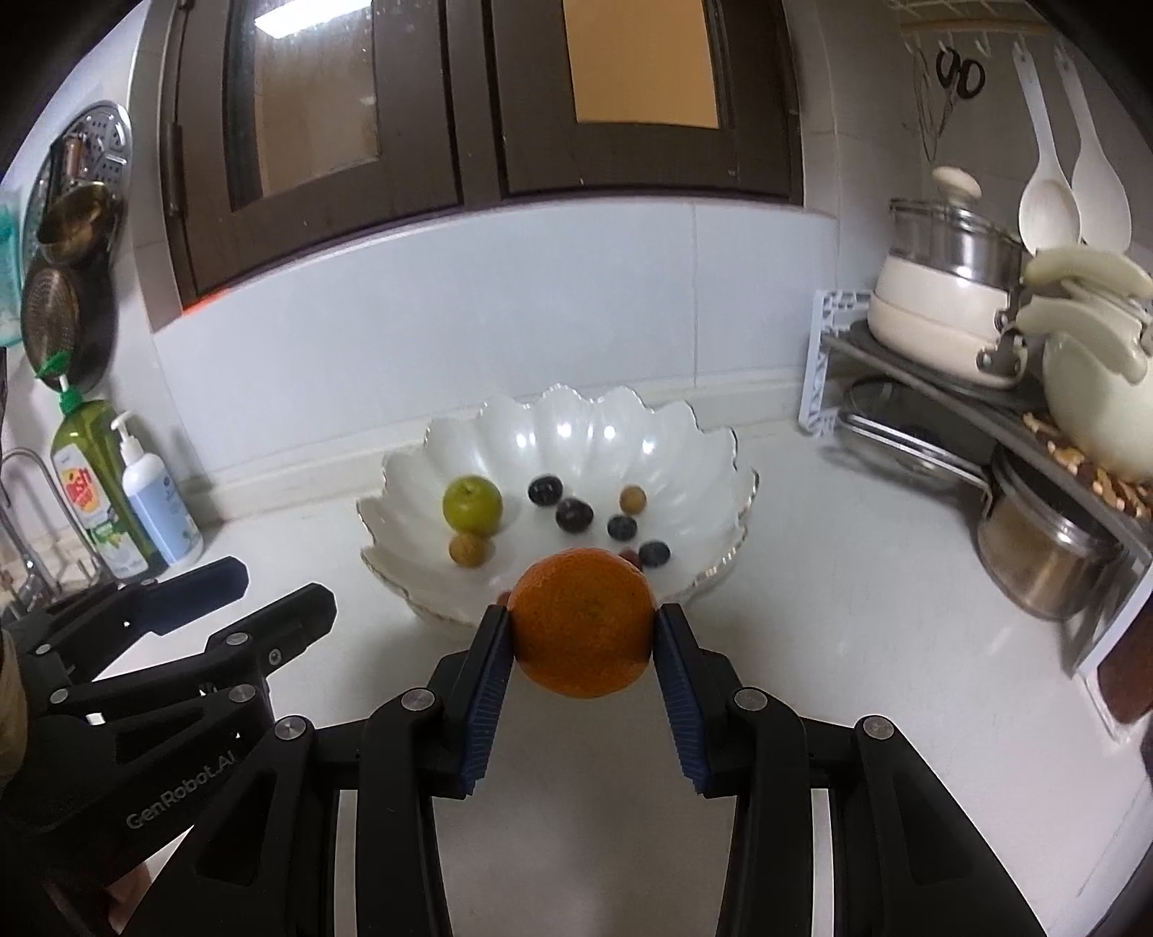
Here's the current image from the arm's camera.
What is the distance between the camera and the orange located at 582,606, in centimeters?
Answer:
Approx. 11.4 centimeters
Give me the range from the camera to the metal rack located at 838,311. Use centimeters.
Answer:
Approx. 36.6 centimeters
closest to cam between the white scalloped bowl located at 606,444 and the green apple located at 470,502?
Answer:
The green apple
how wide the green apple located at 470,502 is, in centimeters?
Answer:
Approx. 4.7 centimeters
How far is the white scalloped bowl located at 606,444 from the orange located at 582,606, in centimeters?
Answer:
Approx. 30.8 centimeters
